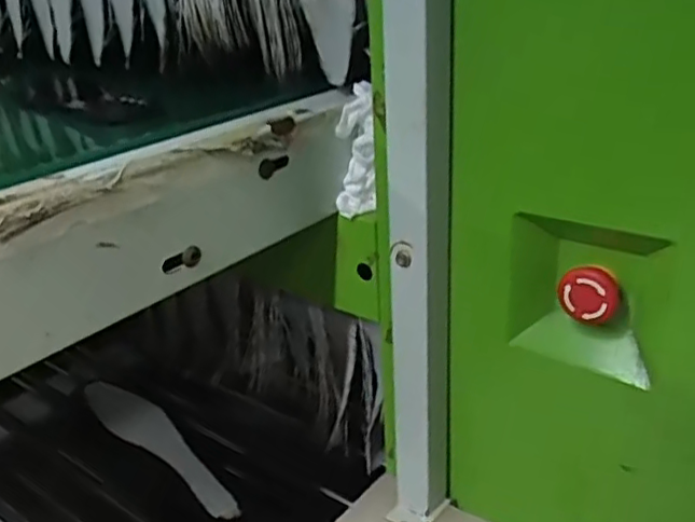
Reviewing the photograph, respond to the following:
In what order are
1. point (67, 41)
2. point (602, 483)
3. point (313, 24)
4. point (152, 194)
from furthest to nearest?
1. point (67, 41)
2. point (313, 24)
3. point (602, 483)
4. point (152, 194)

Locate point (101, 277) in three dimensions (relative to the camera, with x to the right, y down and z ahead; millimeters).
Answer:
(-134, 9, 382)

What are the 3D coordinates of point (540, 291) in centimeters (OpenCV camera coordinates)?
(13.9, 2.2, 50.3)

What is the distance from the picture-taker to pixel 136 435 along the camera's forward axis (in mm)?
670

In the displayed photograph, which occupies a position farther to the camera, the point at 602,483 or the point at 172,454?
the point at 172,454

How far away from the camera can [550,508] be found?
0.522 meters

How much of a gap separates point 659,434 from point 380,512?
239 mm

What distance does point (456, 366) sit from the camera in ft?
1.705

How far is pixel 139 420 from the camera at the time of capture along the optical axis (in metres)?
0.684

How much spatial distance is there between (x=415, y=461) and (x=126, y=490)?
0.980ft

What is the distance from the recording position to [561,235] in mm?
450

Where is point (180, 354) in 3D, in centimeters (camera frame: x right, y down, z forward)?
(-19.1, 10.6, 79.6)

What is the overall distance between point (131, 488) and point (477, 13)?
0.534 metres

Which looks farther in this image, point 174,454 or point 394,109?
point 174,454

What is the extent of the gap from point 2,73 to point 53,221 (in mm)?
574

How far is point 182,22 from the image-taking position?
59.2 cm

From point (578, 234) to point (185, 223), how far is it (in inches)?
9.68

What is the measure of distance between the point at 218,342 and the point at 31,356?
0.411m

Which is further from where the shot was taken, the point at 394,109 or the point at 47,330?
the point at 394,109

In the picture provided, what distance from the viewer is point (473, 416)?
0.531 metres

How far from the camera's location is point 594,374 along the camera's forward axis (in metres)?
0.455

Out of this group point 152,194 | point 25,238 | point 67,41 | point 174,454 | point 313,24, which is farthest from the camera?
point 67,41

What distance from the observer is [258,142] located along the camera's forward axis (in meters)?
0.452
